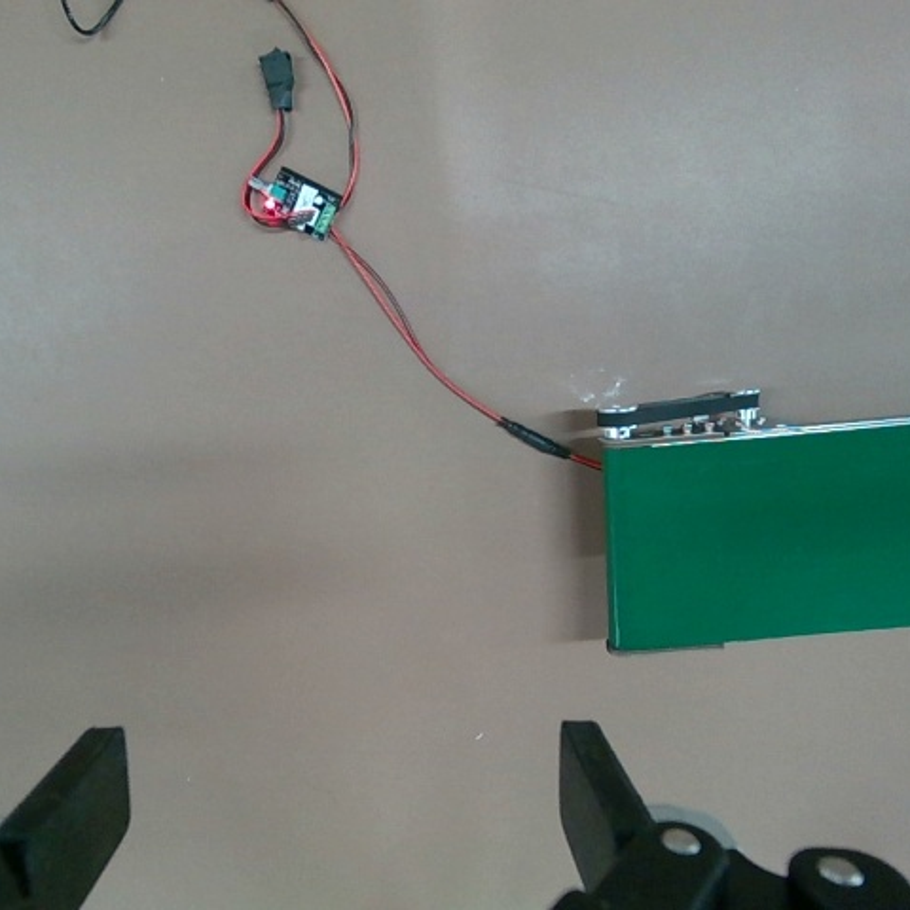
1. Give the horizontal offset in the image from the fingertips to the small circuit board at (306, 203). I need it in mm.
left 54 millimetres
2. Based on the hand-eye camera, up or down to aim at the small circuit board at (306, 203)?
up
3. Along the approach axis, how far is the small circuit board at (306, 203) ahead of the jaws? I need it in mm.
about 381 millimetres
